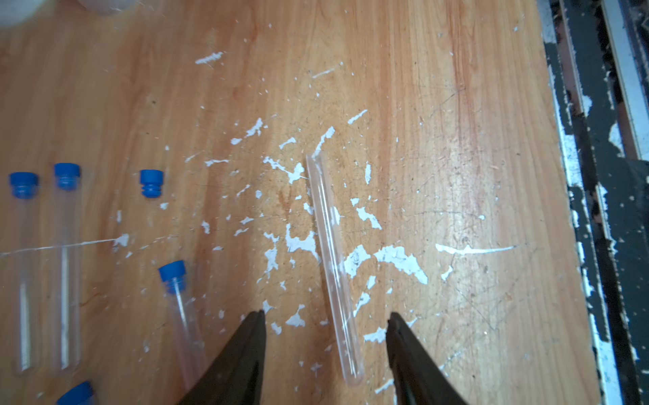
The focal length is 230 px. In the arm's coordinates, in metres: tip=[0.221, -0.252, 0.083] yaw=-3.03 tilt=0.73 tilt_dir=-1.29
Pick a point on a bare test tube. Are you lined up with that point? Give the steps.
Bare test tube: at (333, 270)
Where the gripper would land if it went straight down: (343, 296)
Offset right in the picture ≈ -0.007 m
Offset up in the picture ≈ 0.017 m
Picture right, in the arm's axes = (cos(yaw), sin(yaw)) = (cos(-3.03), sin(-3.03)) = (-0.994, -0.111)
Picture up, in the arm's axes = (-sin(yaw), cos(yaw)) = (0.111, -0.994)
Move = offset right × picture right + offset up × picture up = -0.007 × (-0.994, -0.111) + 0.017 × (0.111, -0.994) = (0.009, -0.016) m
Target = tip + move = (0.221, -0.252) + (0.009, -0.016) = (0.230, -0.268) m
Length of the move = √(0.009² + (-0.016)²) = 0.018 m
Lined up (within 0.02 m)? 0.018 < 0.02, so yes
